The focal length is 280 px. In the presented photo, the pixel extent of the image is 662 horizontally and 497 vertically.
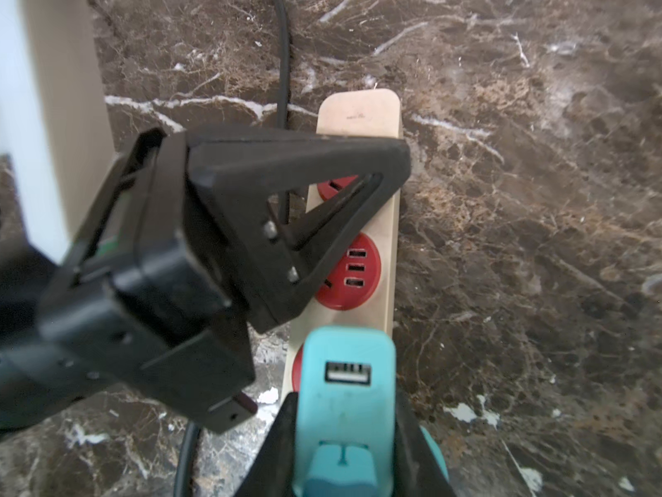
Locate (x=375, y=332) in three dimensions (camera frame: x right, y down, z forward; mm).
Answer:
(13, 22, 79)

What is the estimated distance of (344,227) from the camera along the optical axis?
4.53 inches

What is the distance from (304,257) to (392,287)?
0.168 feet

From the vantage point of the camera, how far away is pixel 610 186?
13.9 cm

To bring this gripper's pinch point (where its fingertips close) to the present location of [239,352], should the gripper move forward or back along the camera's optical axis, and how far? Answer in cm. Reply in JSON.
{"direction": "back", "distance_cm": 1.9}

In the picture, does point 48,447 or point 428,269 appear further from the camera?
point 48,447

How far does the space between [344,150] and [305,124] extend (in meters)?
0.108

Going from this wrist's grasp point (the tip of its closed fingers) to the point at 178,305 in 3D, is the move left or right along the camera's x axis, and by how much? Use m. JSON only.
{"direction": "left", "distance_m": 0.037}

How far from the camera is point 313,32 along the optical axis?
8.17 inches

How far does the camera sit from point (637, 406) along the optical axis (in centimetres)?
11.8

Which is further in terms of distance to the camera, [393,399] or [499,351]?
[499,351]

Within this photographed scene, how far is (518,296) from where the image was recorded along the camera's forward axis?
13.8cm

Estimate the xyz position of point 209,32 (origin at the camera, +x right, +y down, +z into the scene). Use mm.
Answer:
(-100, -165, 232)

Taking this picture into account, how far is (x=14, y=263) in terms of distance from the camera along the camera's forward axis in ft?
0.257

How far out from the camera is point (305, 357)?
7.7cm

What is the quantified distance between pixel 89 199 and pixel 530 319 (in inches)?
7.09

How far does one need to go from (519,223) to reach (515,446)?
0.102m

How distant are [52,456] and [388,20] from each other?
1.129ft

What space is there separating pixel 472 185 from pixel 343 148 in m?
0.097

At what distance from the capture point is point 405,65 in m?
0.184

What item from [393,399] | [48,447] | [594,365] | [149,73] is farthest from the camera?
[149,73]

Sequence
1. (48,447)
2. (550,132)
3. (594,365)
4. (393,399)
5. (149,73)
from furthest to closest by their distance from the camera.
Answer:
1. (149,73)
2. (48,447)
3. (550,132)
4. (594,365)
5. (393,399)

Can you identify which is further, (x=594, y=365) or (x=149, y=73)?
(x=149, y=73)

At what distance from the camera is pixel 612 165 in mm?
141

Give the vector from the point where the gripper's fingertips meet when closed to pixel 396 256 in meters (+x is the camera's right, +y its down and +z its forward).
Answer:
(0.033, -0.046, 0.061)

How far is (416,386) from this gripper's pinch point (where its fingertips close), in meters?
0.061

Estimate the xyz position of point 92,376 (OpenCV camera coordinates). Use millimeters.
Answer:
(-72, 36, 88)
